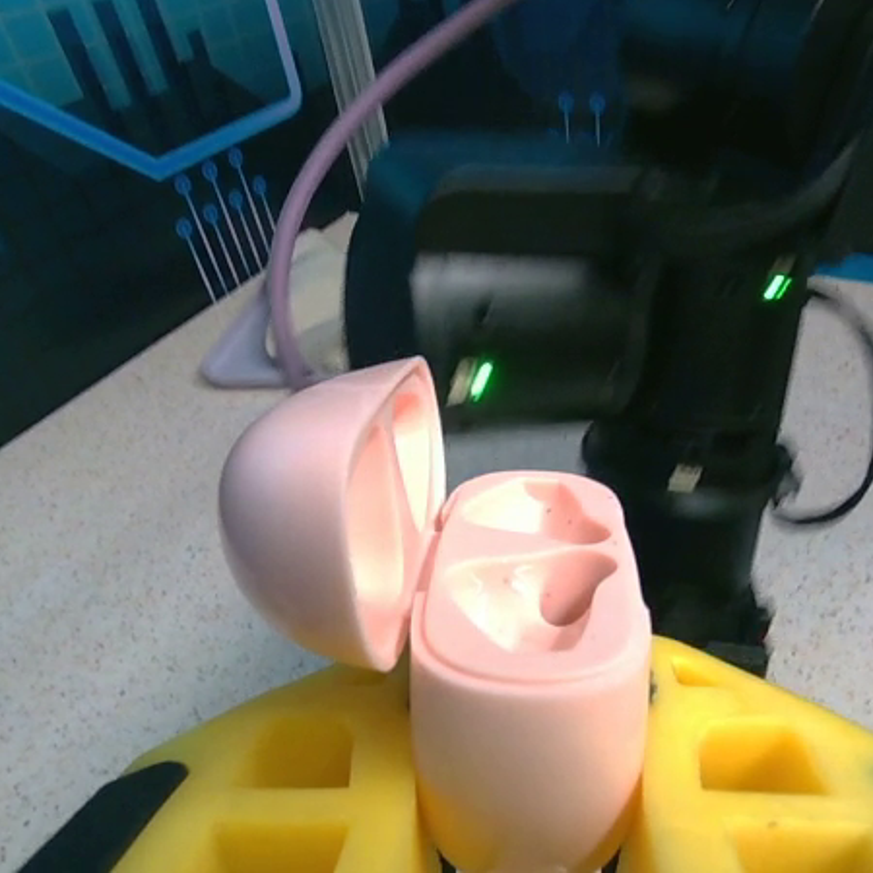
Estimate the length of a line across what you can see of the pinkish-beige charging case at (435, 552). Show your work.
Actual size: about 4.6 cm
Edge pixels: (311, 387), (631, 812)
Apparent size = sqrt((631 - 311)^2 + (812 - 387)^2) = 532 px
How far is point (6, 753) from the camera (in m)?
0.414
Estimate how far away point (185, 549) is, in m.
0.523
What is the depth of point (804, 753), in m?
0.064
